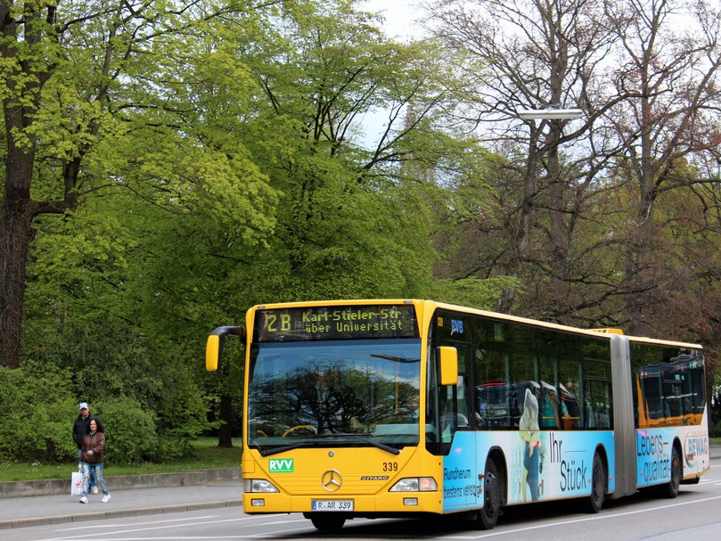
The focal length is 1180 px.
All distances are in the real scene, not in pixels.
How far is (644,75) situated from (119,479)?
1067 inches

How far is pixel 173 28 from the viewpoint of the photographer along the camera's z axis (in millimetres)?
30477

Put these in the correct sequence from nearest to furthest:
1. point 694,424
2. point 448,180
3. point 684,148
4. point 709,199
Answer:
1. point 694,424
2. point 448,180
3. point 684,148
4. point 709,199

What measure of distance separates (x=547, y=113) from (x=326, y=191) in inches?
358

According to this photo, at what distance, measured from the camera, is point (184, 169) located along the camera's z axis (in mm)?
30056

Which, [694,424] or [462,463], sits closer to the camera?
[462,463]

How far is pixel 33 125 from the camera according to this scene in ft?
91.3

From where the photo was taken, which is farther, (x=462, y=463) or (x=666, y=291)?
(x=666, y=291)

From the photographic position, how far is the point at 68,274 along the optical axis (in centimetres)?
3436

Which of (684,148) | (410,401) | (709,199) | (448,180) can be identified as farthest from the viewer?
(709,199)

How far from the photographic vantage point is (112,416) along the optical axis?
29595 millimetres

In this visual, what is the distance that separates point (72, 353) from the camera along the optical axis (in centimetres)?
3134

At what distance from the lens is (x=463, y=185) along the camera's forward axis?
37.7 m

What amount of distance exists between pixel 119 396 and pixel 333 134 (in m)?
10.4

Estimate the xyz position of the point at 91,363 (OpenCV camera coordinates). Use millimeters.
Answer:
(-7187, 2475, 31449)

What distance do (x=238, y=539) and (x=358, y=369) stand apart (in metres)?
2.83

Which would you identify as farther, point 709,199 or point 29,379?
point 709,199

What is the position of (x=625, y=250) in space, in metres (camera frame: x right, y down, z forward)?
(10.01, -0.78, 44.64)

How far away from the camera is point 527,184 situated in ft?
143

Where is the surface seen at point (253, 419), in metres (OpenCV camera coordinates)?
(-1.38, 1.92, 15.20)

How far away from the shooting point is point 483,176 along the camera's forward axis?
127ft

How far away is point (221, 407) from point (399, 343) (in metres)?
30.0

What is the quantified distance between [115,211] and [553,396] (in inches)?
718
